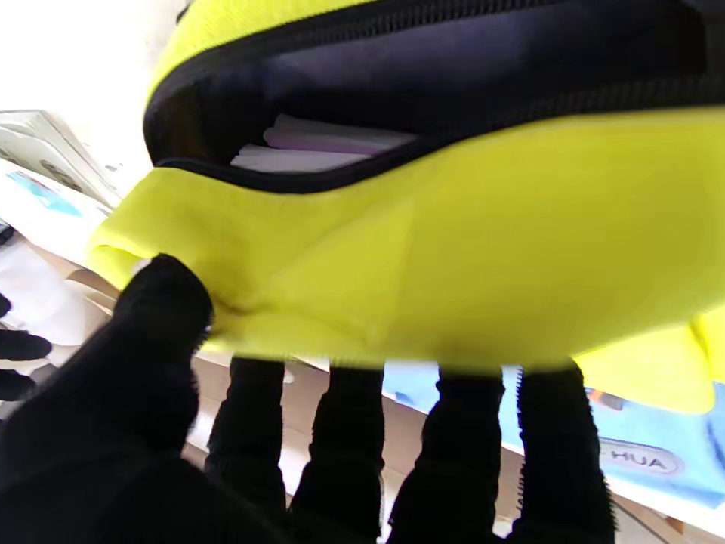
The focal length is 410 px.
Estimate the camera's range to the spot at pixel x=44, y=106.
349 millimetres.

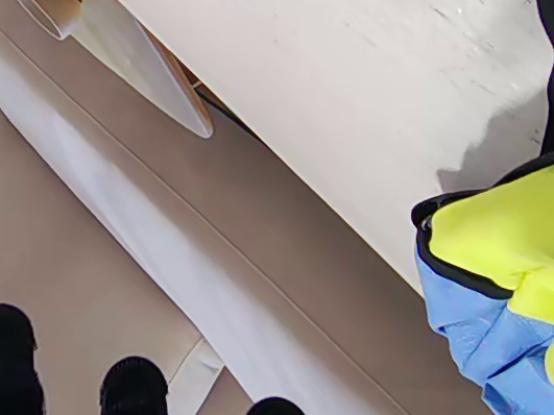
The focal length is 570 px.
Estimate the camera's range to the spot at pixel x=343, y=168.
424 millimetres.

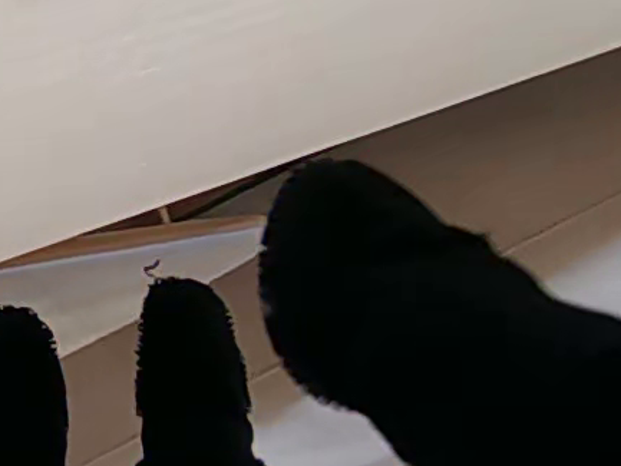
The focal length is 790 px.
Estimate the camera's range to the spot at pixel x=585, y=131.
560 millimetres.

